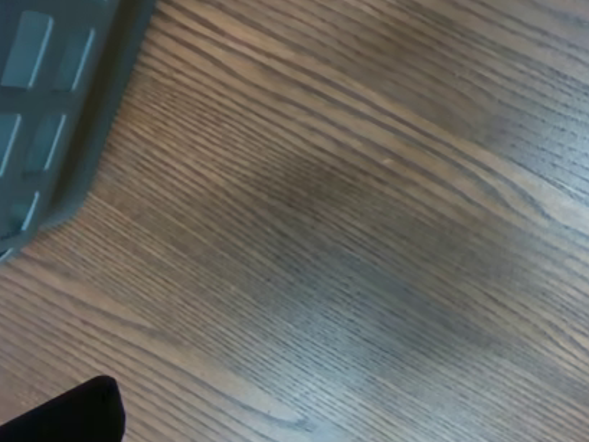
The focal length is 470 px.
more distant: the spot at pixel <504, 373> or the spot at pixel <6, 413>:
The spot at pixel <6, 413>
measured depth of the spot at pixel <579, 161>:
18 cm
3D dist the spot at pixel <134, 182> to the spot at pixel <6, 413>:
18 cm
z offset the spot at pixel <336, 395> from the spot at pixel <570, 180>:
5 cm
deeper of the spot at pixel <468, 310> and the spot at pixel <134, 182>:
The spot at pixel <134, 182>
